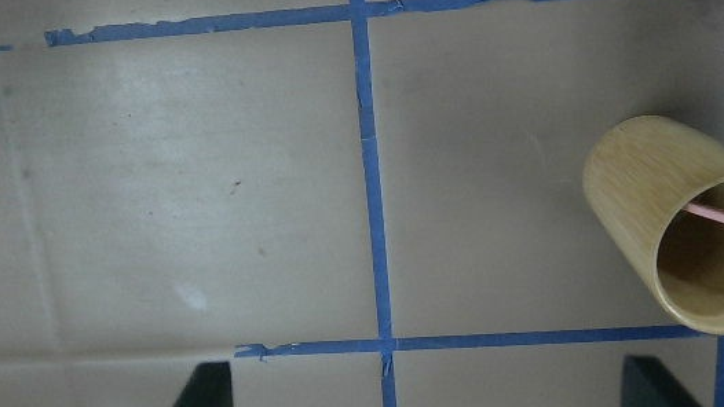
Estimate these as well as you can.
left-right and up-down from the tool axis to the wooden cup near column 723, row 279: right by 17.6cm, down by 3.3cm
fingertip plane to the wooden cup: 18.2cm
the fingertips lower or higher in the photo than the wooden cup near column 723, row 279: lower
